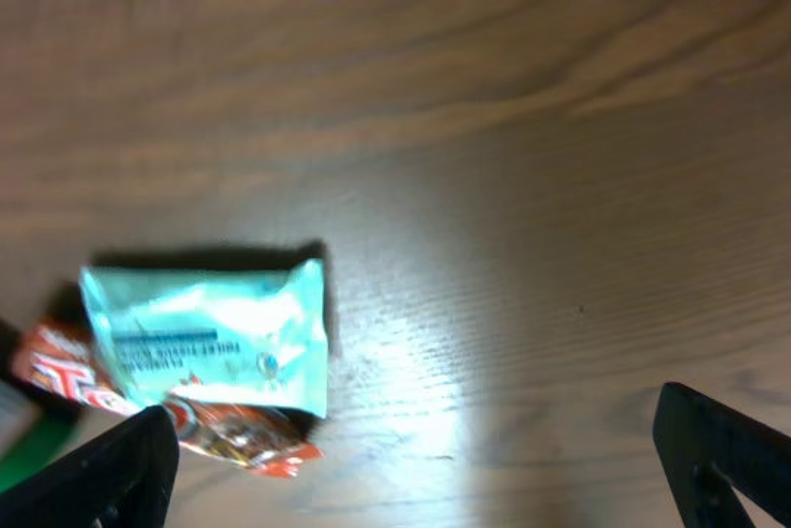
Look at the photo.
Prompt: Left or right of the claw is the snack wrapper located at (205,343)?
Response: Left

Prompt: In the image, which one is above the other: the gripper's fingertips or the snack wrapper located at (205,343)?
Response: The snack wrapper located at (205,343)

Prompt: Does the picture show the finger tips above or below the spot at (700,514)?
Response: Above

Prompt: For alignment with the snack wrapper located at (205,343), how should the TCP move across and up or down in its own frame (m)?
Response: Left 0.111 m; down 0.082 m

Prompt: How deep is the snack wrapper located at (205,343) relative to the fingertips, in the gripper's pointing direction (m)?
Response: 0.151 m

